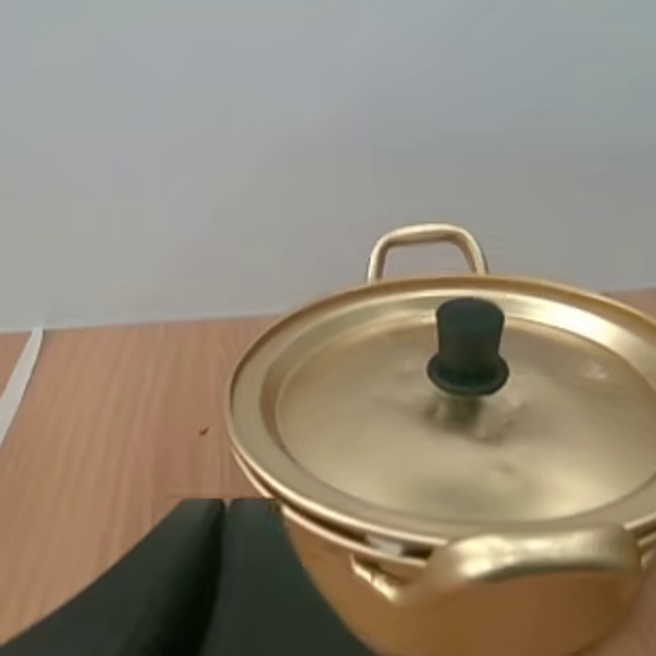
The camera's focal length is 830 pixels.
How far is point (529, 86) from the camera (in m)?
0.44
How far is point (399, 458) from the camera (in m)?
0.26
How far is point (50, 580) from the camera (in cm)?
31.8
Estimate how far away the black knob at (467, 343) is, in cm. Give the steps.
Physical size ≈ 3.5 cm
Edge pixels: (467, 297), (467, 399)
Size in pixels = 399 - 297 = 102 px
Distance from the camera = focal length × physical size / size in pixels = 830 × 3.5 / 102 = 28.5 cm
